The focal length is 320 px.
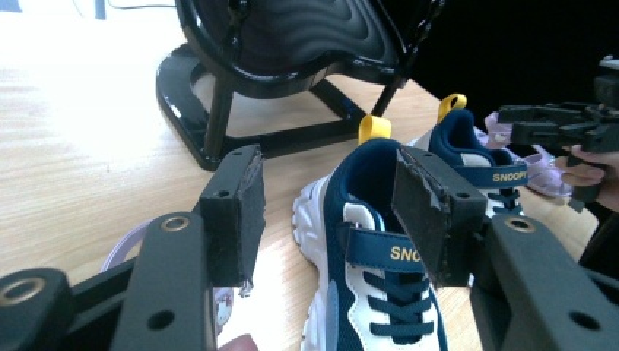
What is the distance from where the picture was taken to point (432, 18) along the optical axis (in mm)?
355

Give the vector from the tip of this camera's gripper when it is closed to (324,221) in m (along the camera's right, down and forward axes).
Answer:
(0.001, 0.026, 0.111)

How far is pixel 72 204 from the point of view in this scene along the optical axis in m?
0.228

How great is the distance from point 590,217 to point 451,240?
0.595m

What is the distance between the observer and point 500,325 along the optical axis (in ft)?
0.211

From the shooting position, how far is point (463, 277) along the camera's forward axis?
8.2cm

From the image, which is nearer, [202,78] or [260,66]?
[260,66]

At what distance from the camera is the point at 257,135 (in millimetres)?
343

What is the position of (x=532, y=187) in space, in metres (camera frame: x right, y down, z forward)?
(0.357, 0.021, 0.500)

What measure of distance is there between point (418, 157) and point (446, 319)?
0.222m

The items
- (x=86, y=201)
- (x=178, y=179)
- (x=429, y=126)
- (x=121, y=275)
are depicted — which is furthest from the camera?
(x=429, y=126)

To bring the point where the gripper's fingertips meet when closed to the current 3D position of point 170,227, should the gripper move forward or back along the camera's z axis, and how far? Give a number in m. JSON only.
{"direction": "back", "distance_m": 0.039}

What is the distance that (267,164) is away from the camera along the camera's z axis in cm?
33.2

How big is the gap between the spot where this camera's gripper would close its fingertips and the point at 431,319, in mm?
128

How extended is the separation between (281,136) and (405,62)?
176mm

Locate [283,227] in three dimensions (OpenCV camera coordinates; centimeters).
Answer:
(-2.1, 4.6, 27.8)

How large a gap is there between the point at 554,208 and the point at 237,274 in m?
0.560

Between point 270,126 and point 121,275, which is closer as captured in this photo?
point 121,275

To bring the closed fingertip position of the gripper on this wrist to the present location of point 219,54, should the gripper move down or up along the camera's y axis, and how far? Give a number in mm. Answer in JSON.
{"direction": "up", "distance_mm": 95}

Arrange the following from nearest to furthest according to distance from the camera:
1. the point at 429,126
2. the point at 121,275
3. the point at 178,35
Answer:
the point at 121,275 → the point at 178,35 → the point at 429,126

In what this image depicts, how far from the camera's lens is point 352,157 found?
0.233m

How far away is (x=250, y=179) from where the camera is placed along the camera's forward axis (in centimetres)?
9.3

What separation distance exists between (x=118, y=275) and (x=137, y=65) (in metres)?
0.389

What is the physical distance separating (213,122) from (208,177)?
2.09 inches

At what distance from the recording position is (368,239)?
17.8 cm

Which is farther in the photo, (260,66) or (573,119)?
(573,119)

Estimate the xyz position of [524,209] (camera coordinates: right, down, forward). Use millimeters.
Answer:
(310, 50, 448)
